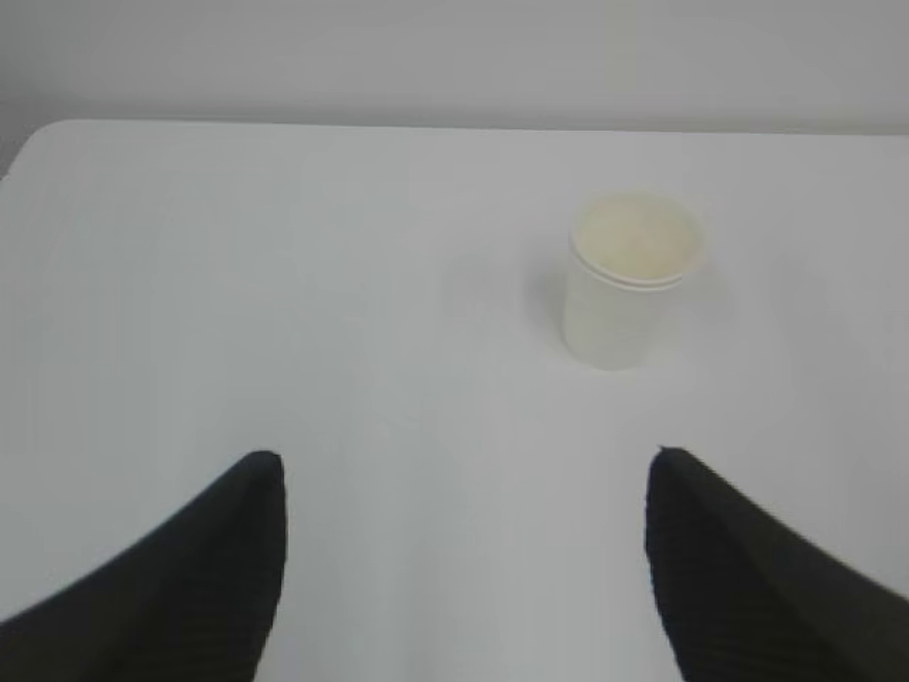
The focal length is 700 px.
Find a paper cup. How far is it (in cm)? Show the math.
Pixel: (635, 242)
Endpoints: (575, 355), (662, 197)
Apparent size = √((662 - 575)² + (355 - 197)²) = 180 px
Physical size ≈ 10.4 cm
Distance = focal length × physical size / apparent size = 700 × 10.4 / 180 = 40.4 cm
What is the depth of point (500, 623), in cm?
32.4
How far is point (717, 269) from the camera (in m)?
0.489
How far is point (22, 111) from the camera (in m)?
0.623
